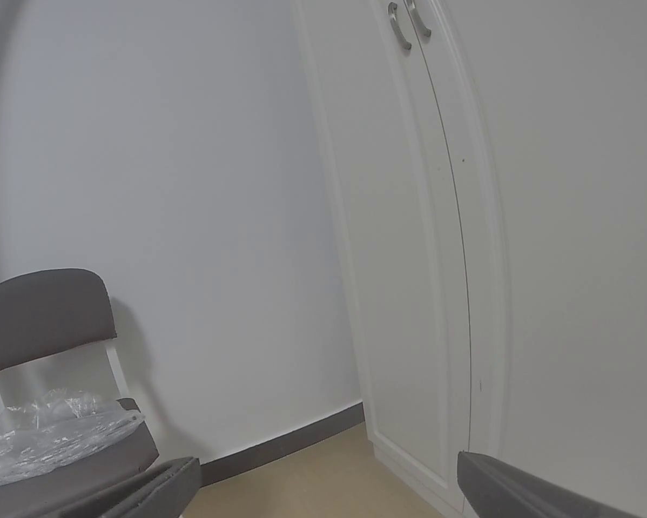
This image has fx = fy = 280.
Q: Looking at this photo, what's the depth of the point at (119, 416)? In metres, please.
A: 0.360 m or so.
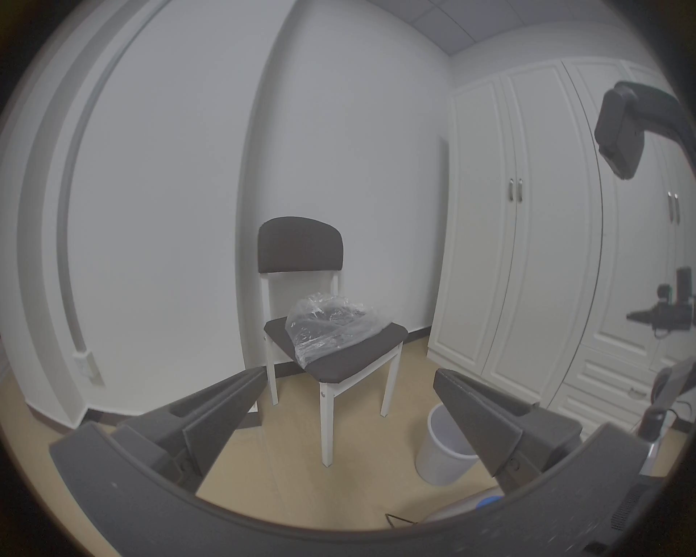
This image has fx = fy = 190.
Q: Looking at this photo, what's the depth of the point at (296, 168)? In metres, please.
A: 0.763 m or so.
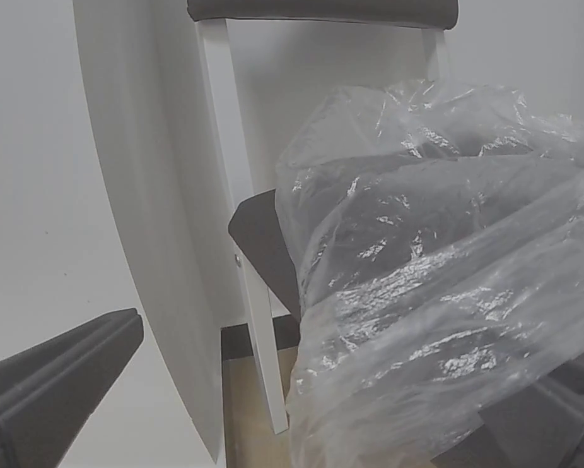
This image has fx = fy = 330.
Q: Looking at this photo, what's the depth of the point at (168, 339)? In metres, please.
A: 0.313 m or so.
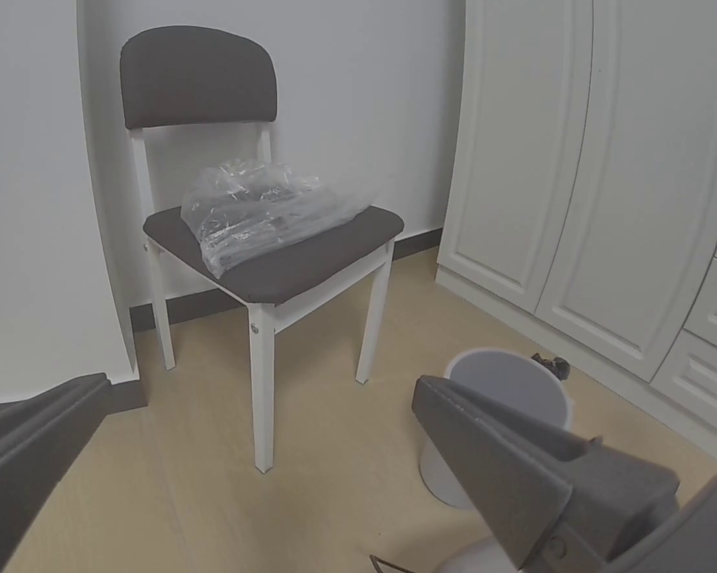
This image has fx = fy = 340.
Q: Looking at this photo, what's the depth of the point at (274, 502)? In metres, please.
A: 0.576 m or so.
